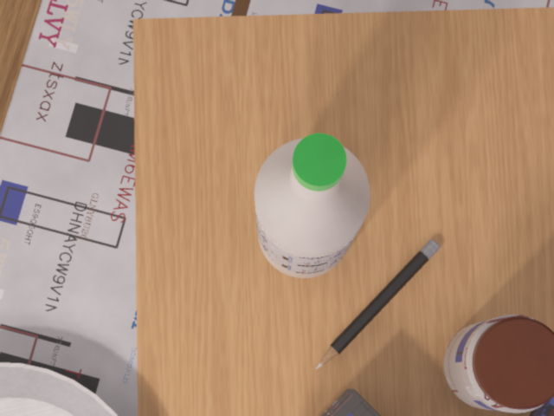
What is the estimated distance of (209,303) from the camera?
0.91 meters

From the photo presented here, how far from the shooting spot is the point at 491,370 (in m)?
0.77

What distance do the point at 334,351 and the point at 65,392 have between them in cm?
21.3

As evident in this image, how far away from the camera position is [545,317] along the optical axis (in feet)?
2.97

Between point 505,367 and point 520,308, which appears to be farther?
point 520,308

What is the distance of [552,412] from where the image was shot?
85.6 cm

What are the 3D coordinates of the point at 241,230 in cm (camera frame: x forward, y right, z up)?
(91.6, -2.9, -1.9)

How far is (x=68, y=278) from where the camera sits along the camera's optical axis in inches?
35.82

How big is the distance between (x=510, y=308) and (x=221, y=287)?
235 mm

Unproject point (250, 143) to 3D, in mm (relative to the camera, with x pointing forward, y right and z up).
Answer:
(928, -22, 53)

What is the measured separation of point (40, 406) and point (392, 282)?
29.8 cm

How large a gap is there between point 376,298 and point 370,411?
111 mm

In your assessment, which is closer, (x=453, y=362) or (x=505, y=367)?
(x=505, y=367)

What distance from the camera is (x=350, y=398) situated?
0.82 m

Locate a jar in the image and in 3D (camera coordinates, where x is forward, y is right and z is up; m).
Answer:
(502, 364), at (0.770, 0.155, -0.107)

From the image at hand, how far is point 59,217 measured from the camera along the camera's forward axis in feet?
3.01

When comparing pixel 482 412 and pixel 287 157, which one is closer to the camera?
pixel 287 157

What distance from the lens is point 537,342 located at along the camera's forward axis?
0.77m
